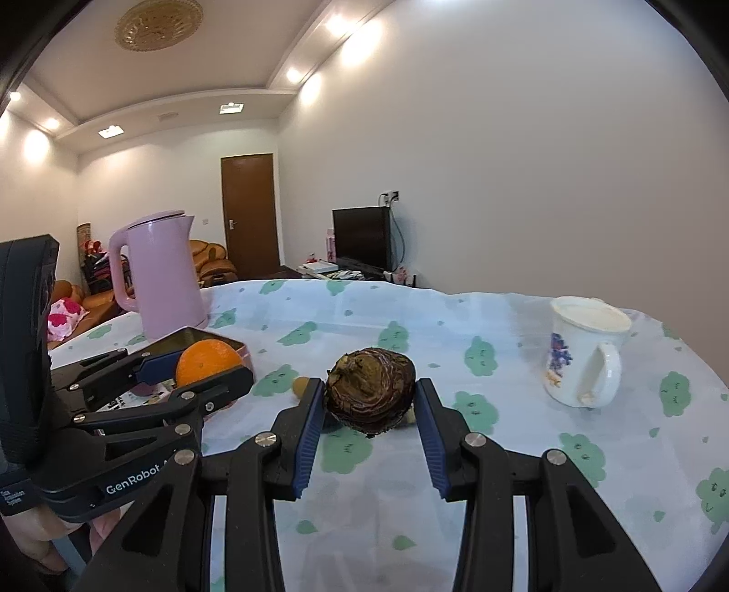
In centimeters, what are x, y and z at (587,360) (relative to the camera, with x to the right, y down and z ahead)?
(20.8, 4.4, 20.2)

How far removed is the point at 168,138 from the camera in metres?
2.855

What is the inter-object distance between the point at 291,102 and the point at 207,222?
2.220 metres

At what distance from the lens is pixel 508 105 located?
93.4cm

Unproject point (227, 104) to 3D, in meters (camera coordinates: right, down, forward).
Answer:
(-1.993, -2.970, 2.744)

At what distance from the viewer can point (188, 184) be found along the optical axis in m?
3.301

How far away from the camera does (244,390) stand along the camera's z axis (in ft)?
0.483

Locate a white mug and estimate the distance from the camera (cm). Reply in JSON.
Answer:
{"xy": [582, 352], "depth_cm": 20.5}

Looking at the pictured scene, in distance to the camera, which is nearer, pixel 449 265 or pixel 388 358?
pixel 388 358

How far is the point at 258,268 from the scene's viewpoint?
428.2 cm

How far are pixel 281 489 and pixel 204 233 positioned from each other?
456.7cm

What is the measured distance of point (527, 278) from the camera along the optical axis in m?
1.151

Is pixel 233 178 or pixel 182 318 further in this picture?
pixel 233 178

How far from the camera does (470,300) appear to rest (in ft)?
1.261

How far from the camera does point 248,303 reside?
1.608ft

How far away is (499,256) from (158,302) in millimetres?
1361

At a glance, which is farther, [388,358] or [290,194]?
[290,194]

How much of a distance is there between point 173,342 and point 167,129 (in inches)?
188.25
